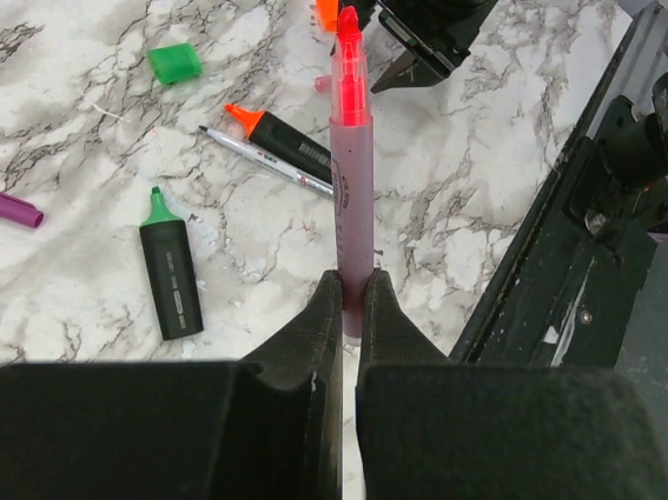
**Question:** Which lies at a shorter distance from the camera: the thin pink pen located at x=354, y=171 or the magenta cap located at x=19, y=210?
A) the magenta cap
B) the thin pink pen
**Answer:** B)

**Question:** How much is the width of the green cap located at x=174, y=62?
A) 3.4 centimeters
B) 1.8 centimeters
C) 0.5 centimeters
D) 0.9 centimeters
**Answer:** A)

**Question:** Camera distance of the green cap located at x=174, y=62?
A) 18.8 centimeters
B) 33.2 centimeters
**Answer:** B)

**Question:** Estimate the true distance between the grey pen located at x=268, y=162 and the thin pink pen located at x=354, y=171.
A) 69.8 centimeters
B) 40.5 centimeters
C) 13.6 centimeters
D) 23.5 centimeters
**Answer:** D)

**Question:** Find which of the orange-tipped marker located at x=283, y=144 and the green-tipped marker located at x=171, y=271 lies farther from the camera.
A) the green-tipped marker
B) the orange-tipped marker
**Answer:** B)

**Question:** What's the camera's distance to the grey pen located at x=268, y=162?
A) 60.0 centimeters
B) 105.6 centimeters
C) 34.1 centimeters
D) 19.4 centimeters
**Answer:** C)

